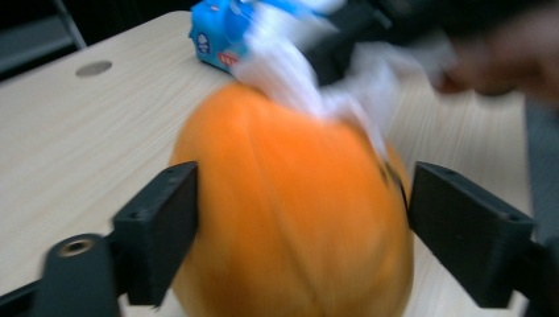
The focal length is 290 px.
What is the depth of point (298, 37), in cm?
11.1
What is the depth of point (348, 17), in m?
0.113
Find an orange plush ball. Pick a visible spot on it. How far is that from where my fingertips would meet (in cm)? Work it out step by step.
Where the fingertips would meet: at (303, 177), depth ≈ 11.4 cm
Orange plush ball: at (299, 252), depth ≈ 8.9 cm
Ahead = object depth - fingertip depth = 8.9 - 11.4 = -2.5 cm
Right of the fingertips ≈ -0.3 cm
Down from the fingertips ≈ 2.2 cm
Straight-line distance = sqrt(ahead^2 + right^2 + down^2) = sqrt((-2.5)^2 + (-0.3)^2 + 2.2^2) = 3.3 cm
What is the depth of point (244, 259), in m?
0.092
